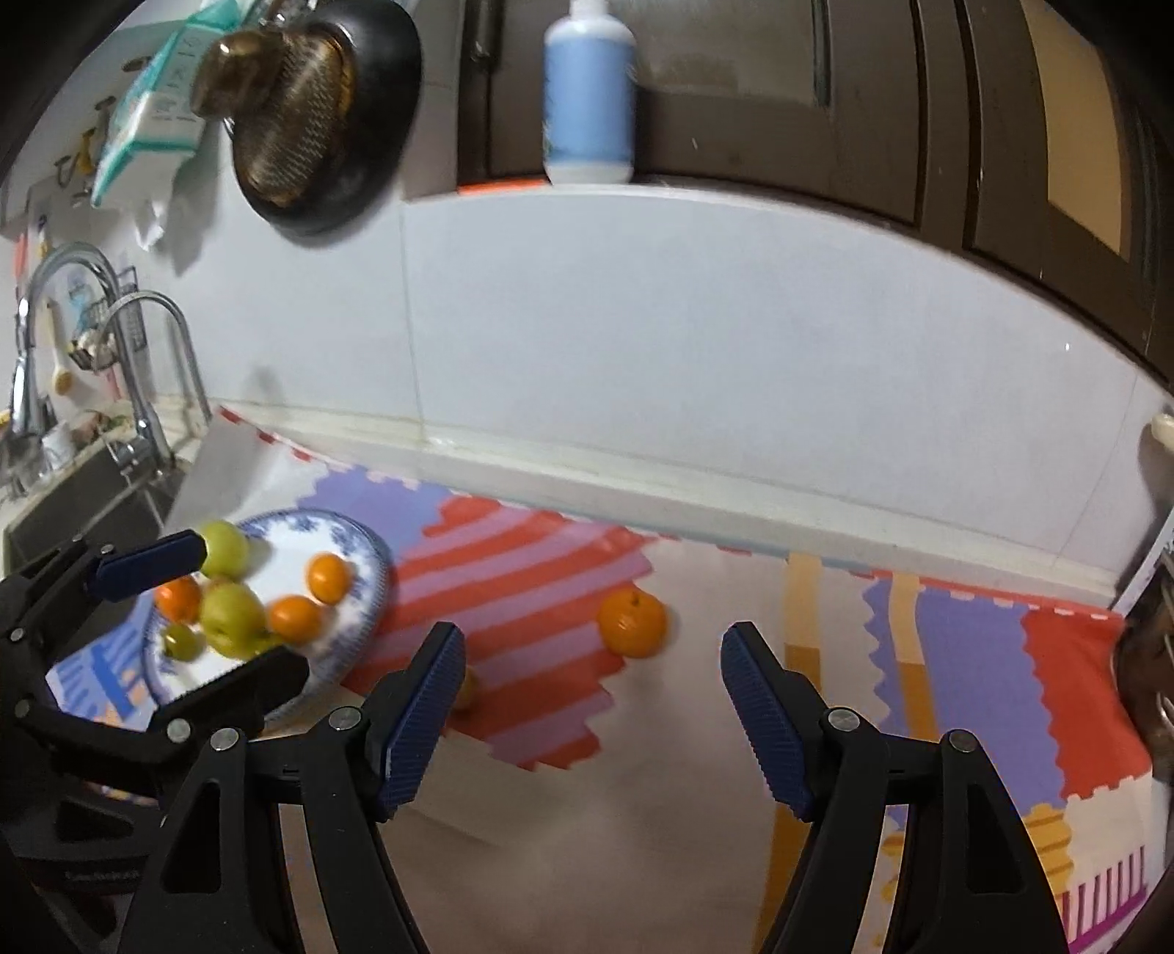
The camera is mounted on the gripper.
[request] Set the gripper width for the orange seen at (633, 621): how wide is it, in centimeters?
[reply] 4.2 cm
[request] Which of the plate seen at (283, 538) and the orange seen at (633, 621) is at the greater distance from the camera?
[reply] The plate
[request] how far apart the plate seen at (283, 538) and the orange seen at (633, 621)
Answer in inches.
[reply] 11.6 in
